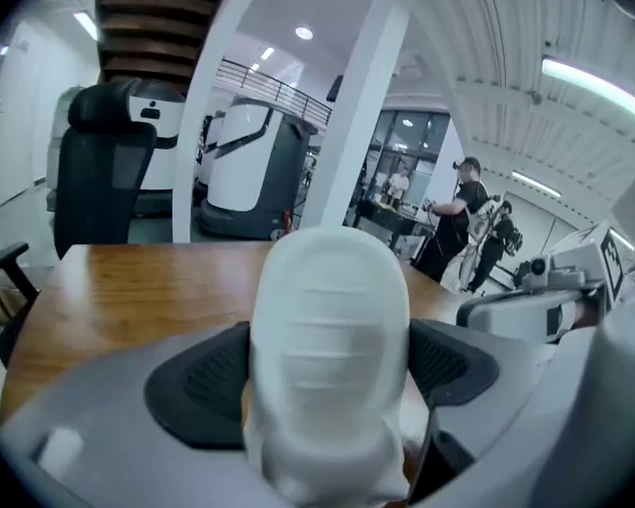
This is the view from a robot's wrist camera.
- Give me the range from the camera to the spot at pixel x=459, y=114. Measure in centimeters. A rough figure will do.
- 169 centimeters
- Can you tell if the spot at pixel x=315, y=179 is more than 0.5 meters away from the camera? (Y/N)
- Y
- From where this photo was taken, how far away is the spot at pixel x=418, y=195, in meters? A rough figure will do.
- 5.41 meters
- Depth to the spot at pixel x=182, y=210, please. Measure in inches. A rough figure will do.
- 33 inches
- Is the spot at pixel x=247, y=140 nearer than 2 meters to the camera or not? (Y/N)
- Y
